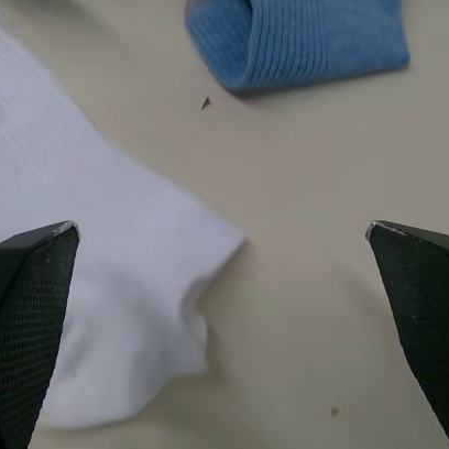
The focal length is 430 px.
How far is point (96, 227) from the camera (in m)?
0.165
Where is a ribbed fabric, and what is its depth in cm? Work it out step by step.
Position in the image: (292, 8)
Edges: (186, 11), (401, 2)
Apparent size = √((401 - 186)² + (11 - 2)²) = 215 px
True size ≈ 10.5 cm
Distance = focal length × true size / apparent size = 430 × 10.5 / 215 = 21.0 cm
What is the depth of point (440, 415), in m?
0.076
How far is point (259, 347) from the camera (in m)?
0.143
